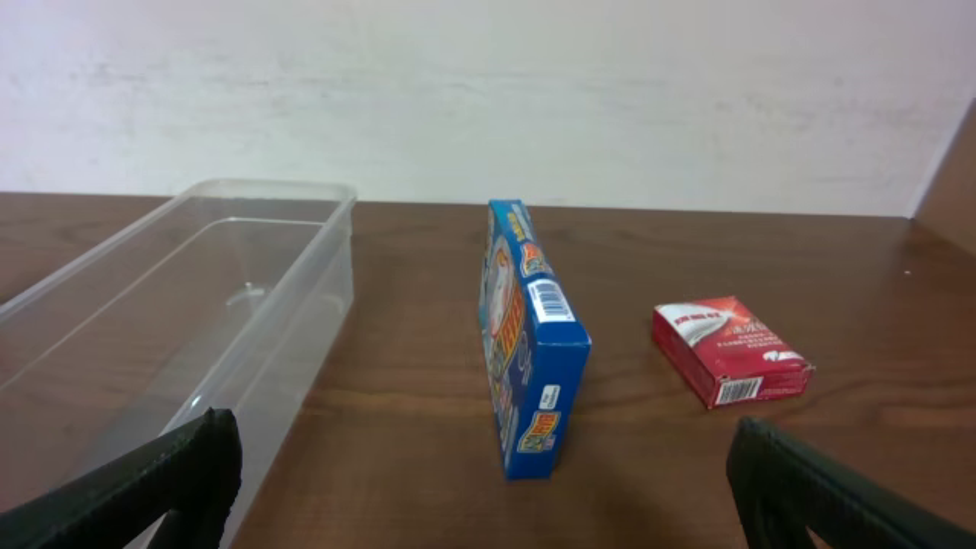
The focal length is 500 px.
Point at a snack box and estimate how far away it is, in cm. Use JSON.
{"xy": [534, 334], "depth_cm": 24.2}
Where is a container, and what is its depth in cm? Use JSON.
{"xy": [180, 325], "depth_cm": 36.7}
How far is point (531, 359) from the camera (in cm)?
24.6
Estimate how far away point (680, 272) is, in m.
0.49
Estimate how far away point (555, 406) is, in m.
0.26
